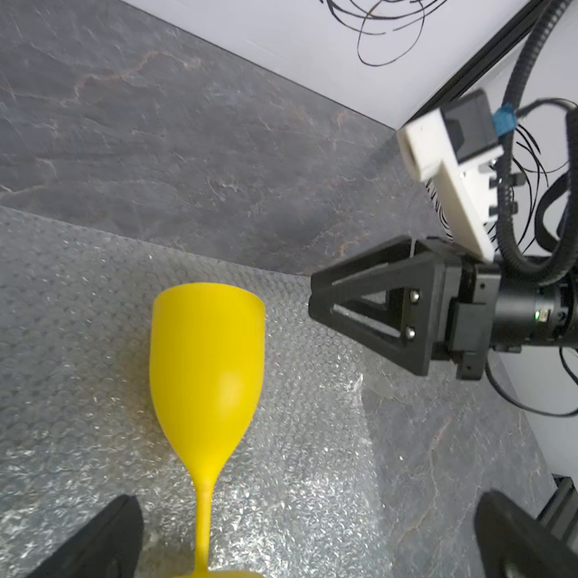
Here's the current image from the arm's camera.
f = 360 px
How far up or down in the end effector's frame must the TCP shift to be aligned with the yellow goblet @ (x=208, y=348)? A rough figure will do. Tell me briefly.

Move 3 cm down.

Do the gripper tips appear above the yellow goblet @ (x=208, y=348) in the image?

No.

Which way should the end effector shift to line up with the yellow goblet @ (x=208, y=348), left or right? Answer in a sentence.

Relative to the end effector, the yellow goblet @ (x=208, y=348) falls on the left.

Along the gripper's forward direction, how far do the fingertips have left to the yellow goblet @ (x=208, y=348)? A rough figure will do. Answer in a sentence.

Counting only the direction the gripper points, the yellow goblet @ (x=208, y=348) is ahead of the jaw tips by 12 cm.

